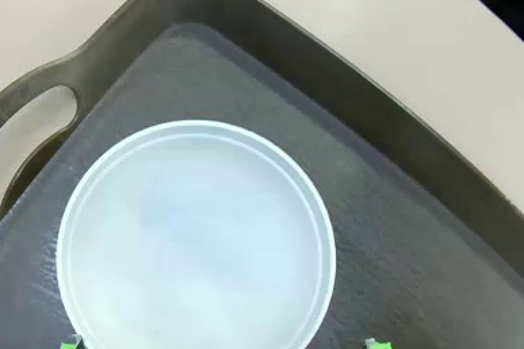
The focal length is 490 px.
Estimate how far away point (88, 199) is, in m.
0.201
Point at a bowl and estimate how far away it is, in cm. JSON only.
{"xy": [197, 260], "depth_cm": 23.9}
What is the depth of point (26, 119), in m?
0.252
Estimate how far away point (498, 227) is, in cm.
26.2
